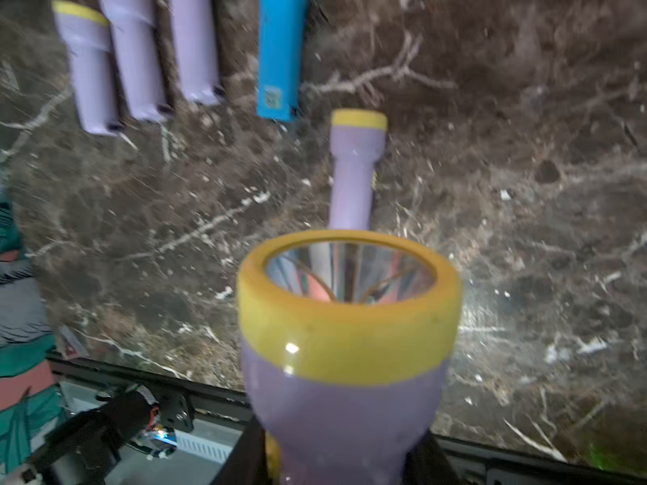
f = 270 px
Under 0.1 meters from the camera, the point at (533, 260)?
no
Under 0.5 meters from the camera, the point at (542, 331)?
yes
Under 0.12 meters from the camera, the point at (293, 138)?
no
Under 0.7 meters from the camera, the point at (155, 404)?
yes
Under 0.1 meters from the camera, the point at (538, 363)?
no
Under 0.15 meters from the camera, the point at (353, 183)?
no
